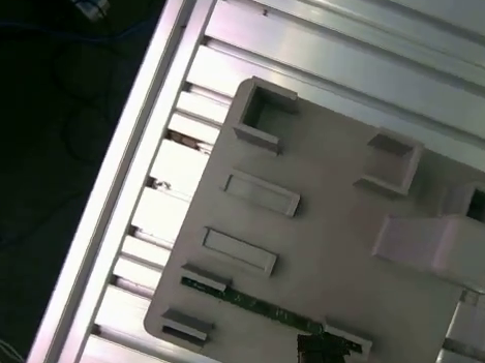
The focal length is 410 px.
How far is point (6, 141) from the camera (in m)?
1.113
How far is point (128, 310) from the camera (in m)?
0.311
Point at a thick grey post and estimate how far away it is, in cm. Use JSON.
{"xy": [442, 247], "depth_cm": 17.7}
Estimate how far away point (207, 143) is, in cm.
32.1
